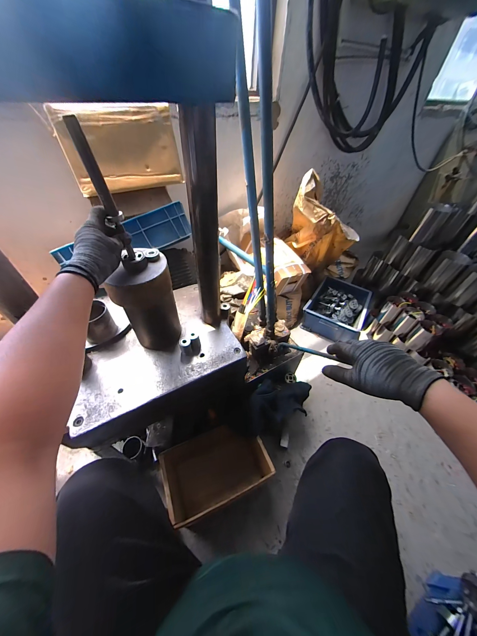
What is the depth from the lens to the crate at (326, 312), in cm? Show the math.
Opposite edges: (307, 302), (365, 321)
Actual size across the line of sight ≈ 36.1 cm
Apparent size = √((365 − 307)² + (321 − 302)²) = 61 px
Focal length ≈ 220 px
Depth = focal length × actual size ÷ apparent size = 220 × 36.1 ÷ 61 = 130.2 cm
